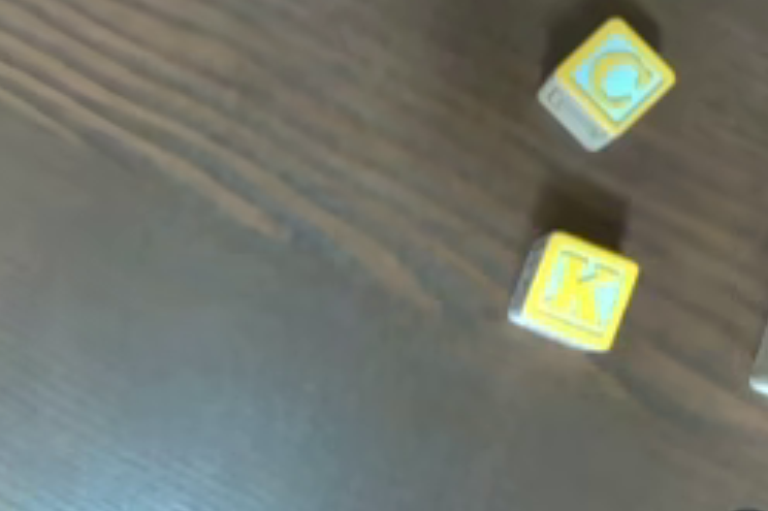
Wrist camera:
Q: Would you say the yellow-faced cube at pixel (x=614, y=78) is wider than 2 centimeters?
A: yes
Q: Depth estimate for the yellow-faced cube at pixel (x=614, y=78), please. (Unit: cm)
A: around 32.9 centimeters
